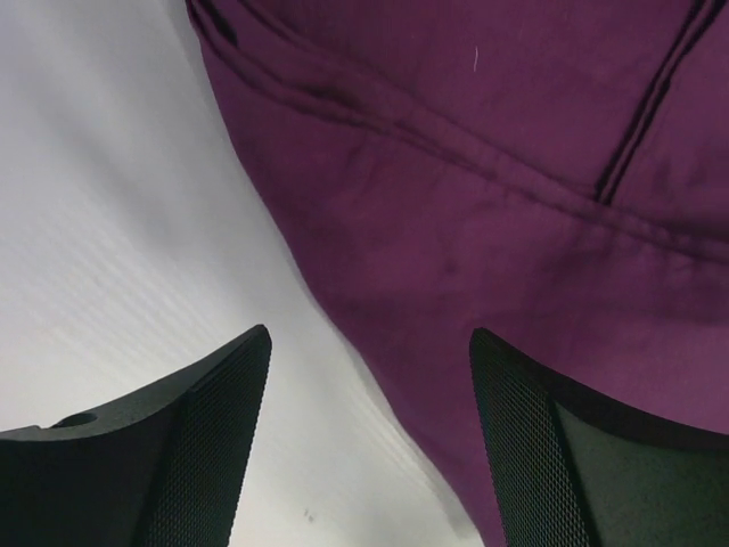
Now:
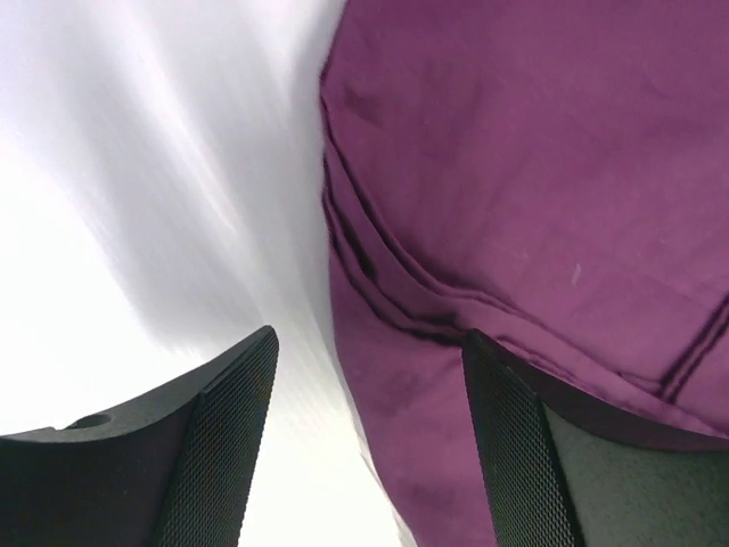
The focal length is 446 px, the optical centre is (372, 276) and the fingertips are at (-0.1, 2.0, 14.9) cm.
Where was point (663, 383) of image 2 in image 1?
[598, 186]
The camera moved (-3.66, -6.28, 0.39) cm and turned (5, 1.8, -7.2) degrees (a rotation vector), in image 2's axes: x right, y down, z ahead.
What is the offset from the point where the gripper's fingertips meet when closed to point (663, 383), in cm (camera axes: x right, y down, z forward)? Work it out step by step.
In image 1: (598, 186)
Lens distortion: small
With the camera's turn undone = (598, 186) rotated by (-5, -1.8, 7.2) degrees = (585, 254)
Disparity in y = 254 - 383 = -129 px
Pixels from centre = 254 - 276 = -22 px
Depth = (focal length * move down - pixels from centre * move ahead) / disparity = (446 * (-6.28) - (-22) * 0.39) / (-129) = (-2800.88 - (-8.58)) / (-129) = -2792.3 / (-129) = 21.6 cm
Right of the camera: about 14.3 cm
Down from the camera: about 5.2 cm
From the fingertips = (right, down, depth) - fingertips = (14.3, 5.2, 21.6) - (-0.1, 2.0, 14.9) = (14.4, 3.2, 6.7) cm
Is that point where the fingertips would close? no
